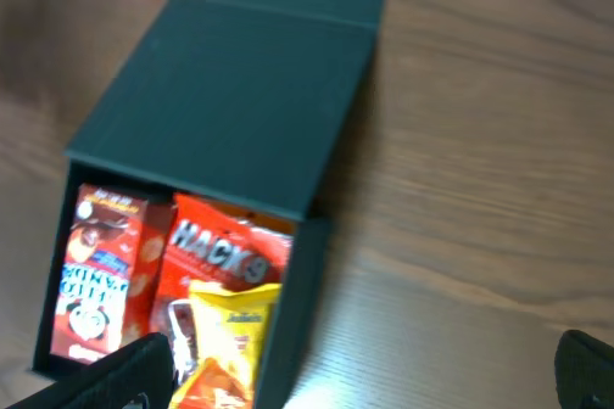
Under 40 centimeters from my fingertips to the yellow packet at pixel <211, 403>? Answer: Yes.
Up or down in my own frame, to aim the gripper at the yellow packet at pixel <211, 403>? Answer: Down.
